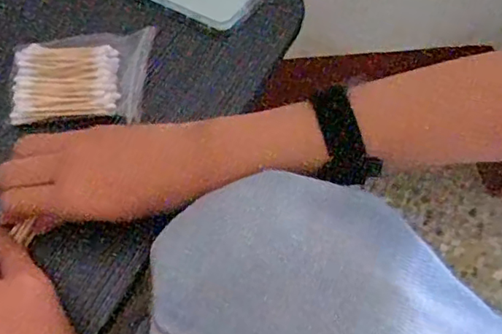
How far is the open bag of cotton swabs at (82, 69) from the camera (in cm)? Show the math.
Opposite edges: (10, 77), (146, 74)
Real size ≈ 10.3 cm
Size in the image = √((146 - 10)² + (77 - 74)²) = 136 px
Focal length ≈ 560 px
Depth = focal length × real size / size in the image = 560 × 10.3 / 136 = 42.4 cm
